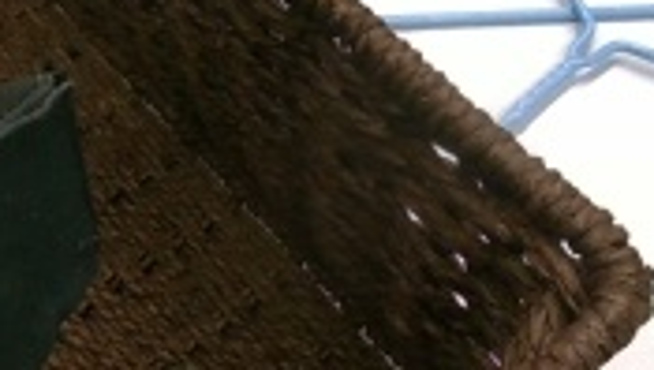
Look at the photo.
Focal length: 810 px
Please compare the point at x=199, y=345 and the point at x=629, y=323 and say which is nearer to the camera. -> The point at x=629, y=323 is nearer the lens.
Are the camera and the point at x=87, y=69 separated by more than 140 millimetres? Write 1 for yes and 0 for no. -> 1
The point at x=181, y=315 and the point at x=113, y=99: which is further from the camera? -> It's the point at x=113, y=99.
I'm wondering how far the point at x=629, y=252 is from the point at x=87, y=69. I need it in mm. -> My estimate is 209 millimetres.
